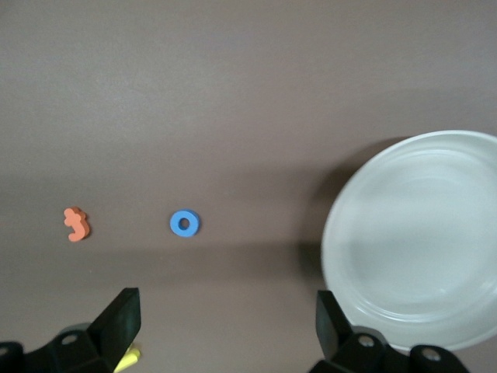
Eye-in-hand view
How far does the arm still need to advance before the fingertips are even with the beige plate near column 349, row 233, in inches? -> 4.1
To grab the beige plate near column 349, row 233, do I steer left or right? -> right
